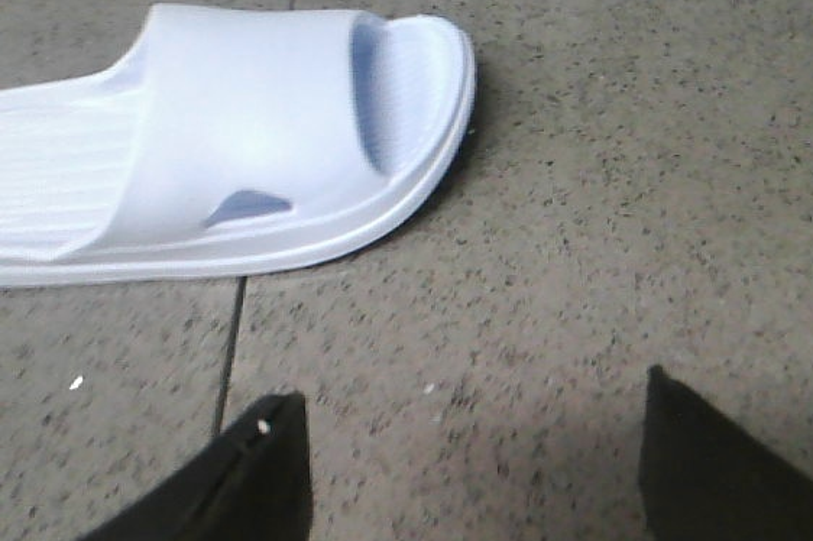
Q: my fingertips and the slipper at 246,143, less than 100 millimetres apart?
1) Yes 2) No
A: 2)
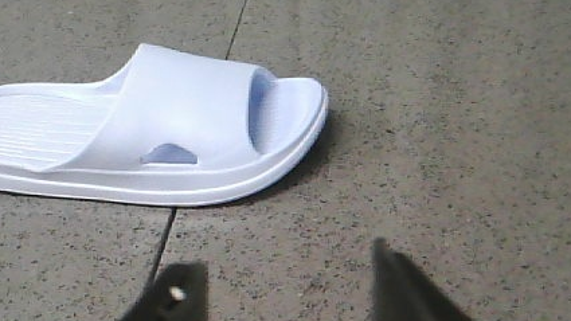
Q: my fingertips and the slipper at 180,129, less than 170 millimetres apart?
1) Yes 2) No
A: 2)
